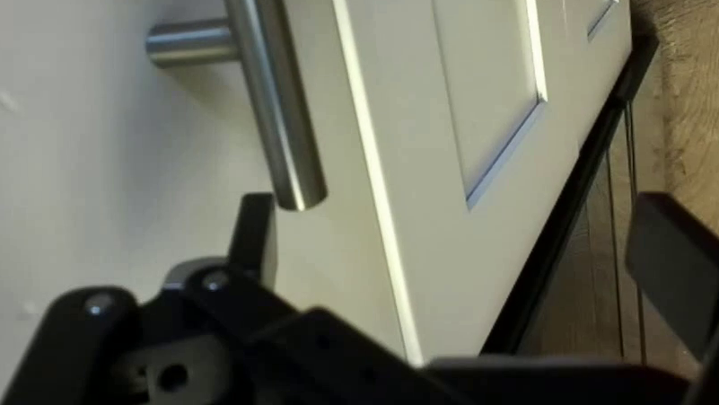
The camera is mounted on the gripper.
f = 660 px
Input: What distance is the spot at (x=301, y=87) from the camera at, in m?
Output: 0.136 metres.
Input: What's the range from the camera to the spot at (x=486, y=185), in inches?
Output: 13.0 inches.
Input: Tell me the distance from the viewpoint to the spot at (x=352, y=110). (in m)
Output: 0.225 metres.
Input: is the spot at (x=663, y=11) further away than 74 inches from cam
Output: No.
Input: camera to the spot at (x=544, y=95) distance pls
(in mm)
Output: 427 millimetres.
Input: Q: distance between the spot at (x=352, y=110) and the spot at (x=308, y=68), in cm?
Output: 2.9 centimetres.
